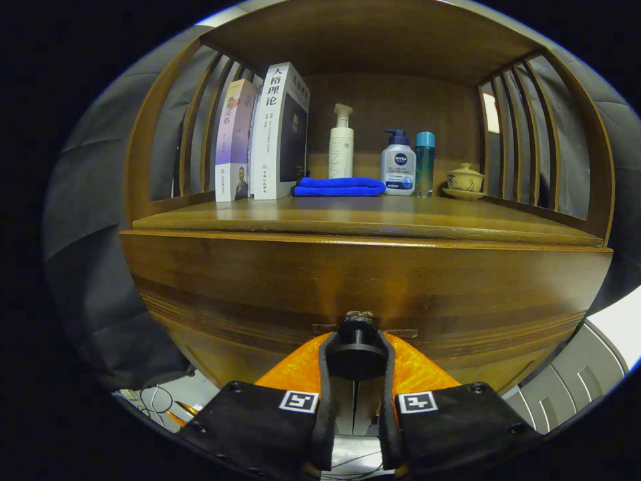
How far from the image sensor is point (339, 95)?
399mm

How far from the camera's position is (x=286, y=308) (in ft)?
0.490

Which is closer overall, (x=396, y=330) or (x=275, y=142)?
(x=396, y=330)

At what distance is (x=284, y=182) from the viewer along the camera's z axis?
31.7cm

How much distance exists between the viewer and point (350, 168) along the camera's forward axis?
1.198ft

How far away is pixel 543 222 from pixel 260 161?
0.368 m

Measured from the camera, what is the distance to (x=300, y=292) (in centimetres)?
14.2

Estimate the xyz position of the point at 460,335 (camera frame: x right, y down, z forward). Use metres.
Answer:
(0.104, 0.084, 0.128)

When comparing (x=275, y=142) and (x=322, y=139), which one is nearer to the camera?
(x=275, y=142)

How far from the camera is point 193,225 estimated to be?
160 mm

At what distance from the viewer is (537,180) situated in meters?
0.192

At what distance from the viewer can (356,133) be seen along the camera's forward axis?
421 mm

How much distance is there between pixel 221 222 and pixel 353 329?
0.421 ft

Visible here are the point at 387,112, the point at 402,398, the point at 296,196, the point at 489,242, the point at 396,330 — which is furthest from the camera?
the point at 387,112

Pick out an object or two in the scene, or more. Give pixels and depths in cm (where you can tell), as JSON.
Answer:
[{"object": "wooden countertop", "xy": [364, 214]}, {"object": "slim teal bottle", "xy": [424, 164], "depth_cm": 32.6}, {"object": "folded blue cloth", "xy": [338, 186], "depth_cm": 31.1}, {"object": "white pump bottle", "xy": [341, 144], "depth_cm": 34.4}, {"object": "small lidded cup", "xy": [465, 181], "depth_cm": 31.5}]

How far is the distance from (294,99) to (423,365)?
1.358ft

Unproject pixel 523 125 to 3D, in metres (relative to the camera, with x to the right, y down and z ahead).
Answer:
(0.332, -0.244, 0.197)

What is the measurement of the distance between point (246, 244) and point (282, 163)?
207mm
